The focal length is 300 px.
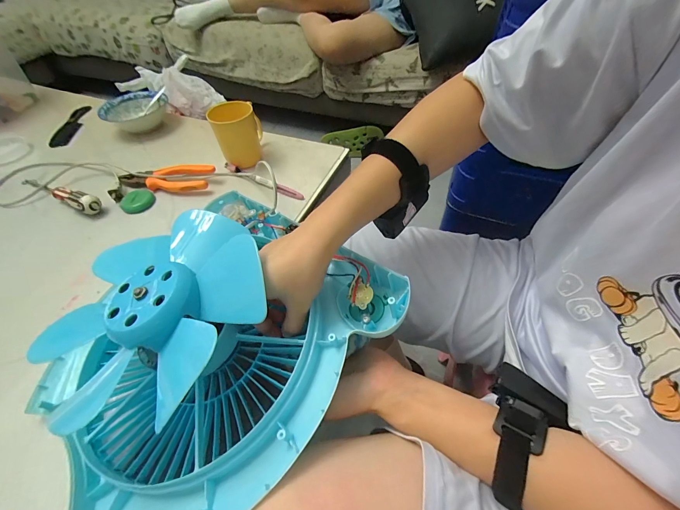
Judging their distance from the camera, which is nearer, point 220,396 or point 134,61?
point 220,396

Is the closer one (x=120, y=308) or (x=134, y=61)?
(x=120, y=308)

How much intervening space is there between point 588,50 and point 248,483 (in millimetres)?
419

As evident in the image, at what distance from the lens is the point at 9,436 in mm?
333

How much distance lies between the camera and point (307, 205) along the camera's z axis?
0.551m

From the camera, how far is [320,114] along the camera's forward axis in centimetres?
145.2

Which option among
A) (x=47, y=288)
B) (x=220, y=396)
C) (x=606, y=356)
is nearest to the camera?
(x=606, y=356)

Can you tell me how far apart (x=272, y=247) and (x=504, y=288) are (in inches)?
11.76

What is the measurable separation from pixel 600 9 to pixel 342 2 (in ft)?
4.966

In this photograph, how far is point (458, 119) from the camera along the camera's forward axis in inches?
11.72

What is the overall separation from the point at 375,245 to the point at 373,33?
3.945ft

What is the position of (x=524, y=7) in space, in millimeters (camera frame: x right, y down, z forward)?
(258, -346, 422)

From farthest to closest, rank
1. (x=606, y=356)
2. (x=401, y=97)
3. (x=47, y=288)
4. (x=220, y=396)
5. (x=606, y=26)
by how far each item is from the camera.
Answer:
1. (x=401, y=97)
2. (x=47, y=288)
3. (x=220, y=396)
4. (x=606, y=356)
5. (x=606, y=26)

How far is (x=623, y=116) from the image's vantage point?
24.0 cm

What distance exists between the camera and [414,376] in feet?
0.993

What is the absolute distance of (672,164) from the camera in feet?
0.682

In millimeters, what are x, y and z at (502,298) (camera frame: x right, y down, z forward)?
(209, 57, 389)

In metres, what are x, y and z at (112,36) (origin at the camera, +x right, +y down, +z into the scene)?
(-1.087, -1.044, 1.438)

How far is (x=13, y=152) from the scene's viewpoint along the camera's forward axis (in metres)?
0.704

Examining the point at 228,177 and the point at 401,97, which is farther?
the point at 401,97

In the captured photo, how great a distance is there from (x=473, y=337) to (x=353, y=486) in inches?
9.98

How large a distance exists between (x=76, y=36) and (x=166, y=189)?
1.743m

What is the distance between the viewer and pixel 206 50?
1.342m
